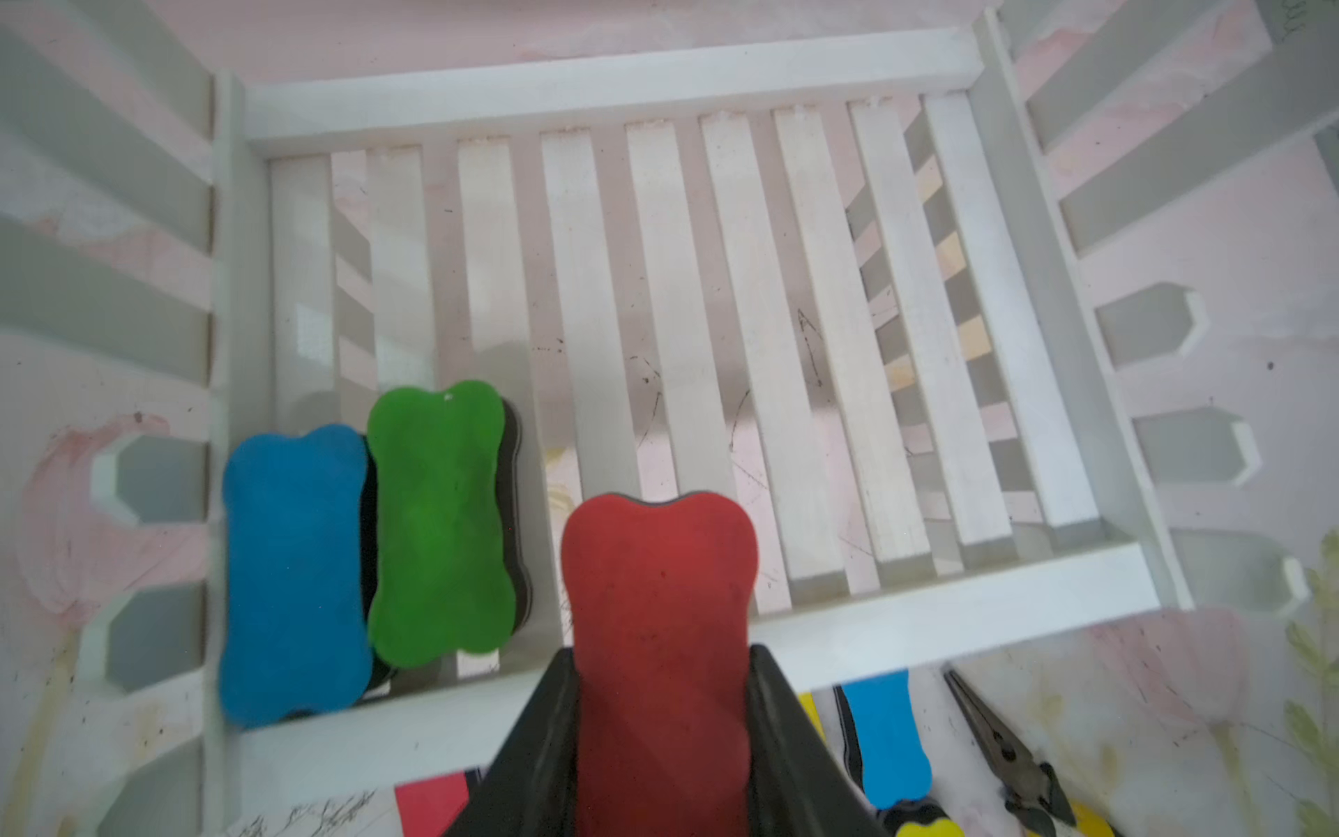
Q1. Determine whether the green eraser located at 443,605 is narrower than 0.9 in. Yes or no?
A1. no

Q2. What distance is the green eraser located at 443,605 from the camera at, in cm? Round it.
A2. 12

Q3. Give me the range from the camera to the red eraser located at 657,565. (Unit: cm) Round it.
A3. 9

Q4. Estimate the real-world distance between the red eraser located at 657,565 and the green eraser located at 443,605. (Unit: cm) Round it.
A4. 7

